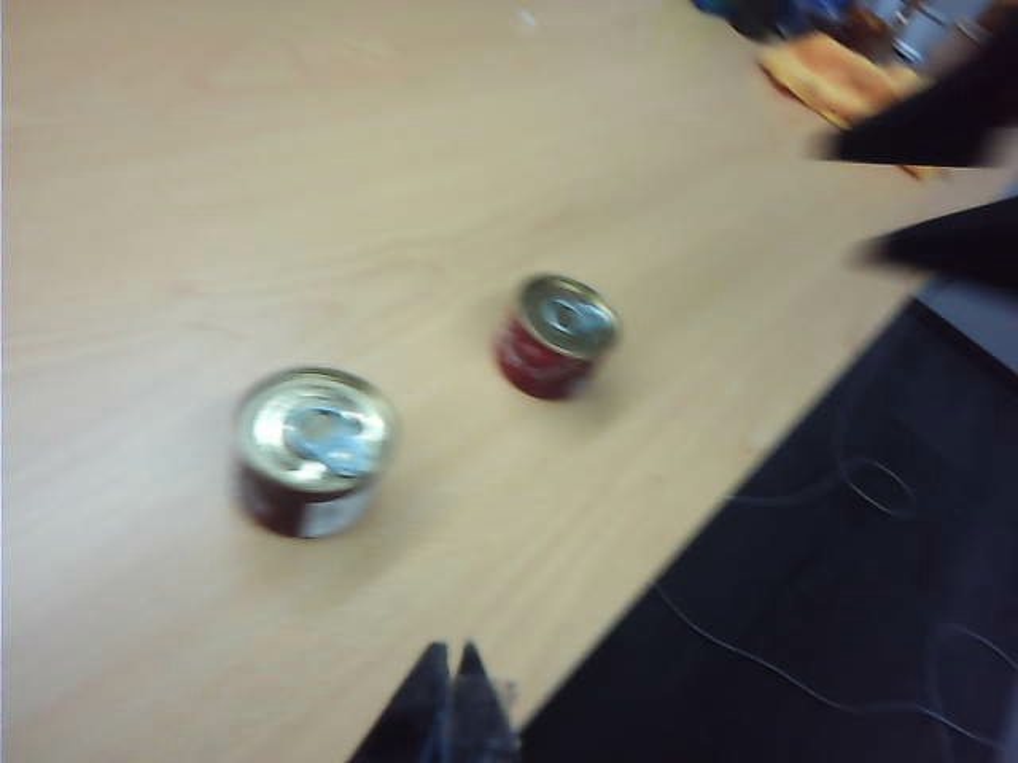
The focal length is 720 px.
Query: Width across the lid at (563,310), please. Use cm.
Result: 5.2 centimeters
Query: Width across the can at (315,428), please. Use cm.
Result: 5.2 centimeters
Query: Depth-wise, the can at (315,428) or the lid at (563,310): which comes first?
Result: The can
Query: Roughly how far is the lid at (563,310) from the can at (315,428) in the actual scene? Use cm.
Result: 14.2 centimeters
